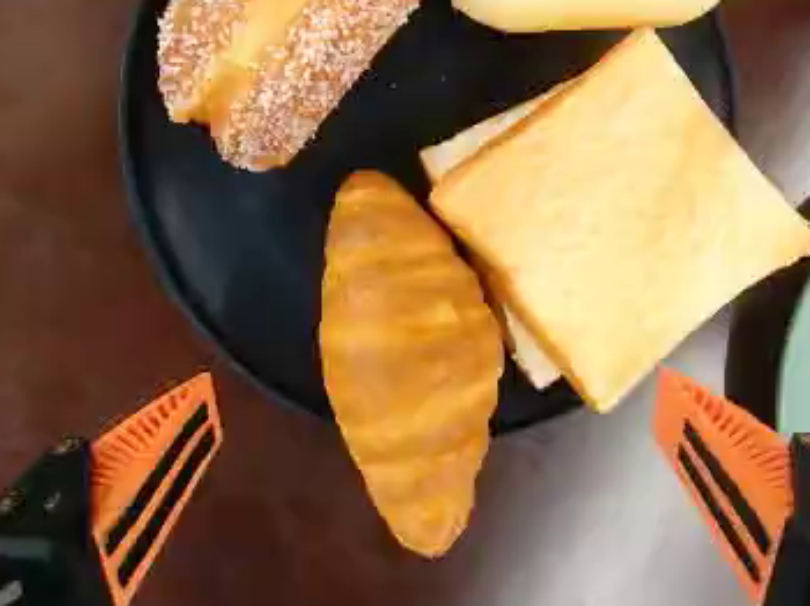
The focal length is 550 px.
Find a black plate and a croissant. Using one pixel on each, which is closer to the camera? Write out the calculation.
Black plate: pixel (232, 234), depth ≈ 21.5 cm
Croissant: pixel (410, 338), depth ≈ 18.5 cm
Comparison: 18.5 < 21.5
Closer: croissant
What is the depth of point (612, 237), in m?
0.208
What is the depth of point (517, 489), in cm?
25.6
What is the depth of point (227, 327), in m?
0.216
